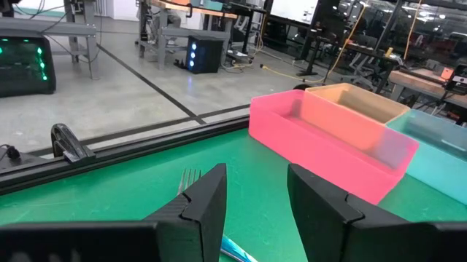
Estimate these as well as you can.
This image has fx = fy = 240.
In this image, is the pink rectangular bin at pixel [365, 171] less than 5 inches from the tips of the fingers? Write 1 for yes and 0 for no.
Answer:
0
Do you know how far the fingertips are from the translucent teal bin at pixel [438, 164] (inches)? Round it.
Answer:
17 inches
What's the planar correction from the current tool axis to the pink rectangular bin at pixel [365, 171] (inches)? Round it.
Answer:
right 6 inches, then down 4 inches
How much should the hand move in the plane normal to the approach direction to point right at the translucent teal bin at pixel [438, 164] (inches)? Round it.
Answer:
right 13 inches, then down 5 inches
